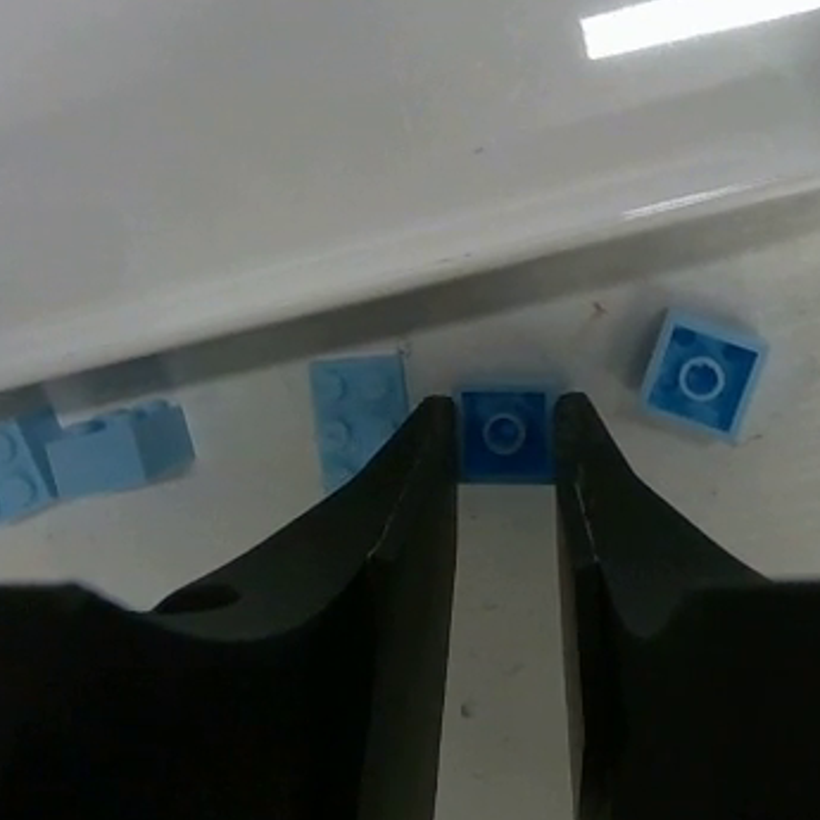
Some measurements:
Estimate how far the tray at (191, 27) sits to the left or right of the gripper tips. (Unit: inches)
left by 2.0
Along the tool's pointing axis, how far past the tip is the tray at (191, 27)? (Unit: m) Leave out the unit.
0.050
